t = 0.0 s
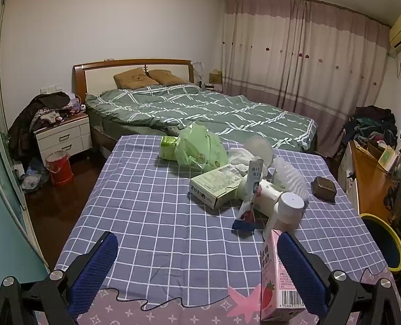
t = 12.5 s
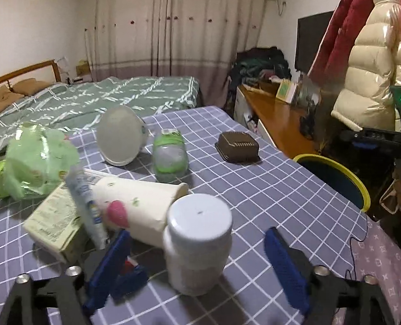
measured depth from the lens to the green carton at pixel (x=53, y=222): 5.9 inches
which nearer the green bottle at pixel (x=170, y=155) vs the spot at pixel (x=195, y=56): the green bottle at pixel (x=170, y=155)
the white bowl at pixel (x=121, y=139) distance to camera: 11.1 inches
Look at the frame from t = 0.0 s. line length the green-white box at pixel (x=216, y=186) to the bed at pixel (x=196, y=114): 47.8 inches
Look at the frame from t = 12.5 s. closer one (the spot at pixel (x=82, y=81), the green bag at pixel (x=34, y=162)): the green bag at pixel (x=34, y=162)
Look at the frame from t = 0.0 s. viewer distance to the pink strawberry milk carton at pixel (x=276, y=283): 7.0 inches
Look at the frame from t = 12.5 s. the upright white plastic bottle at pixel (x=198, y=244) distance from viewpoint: 3.9 inches
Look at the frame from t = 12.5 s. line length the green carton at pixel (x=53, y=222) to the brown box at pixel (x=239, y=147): 11.1 inches
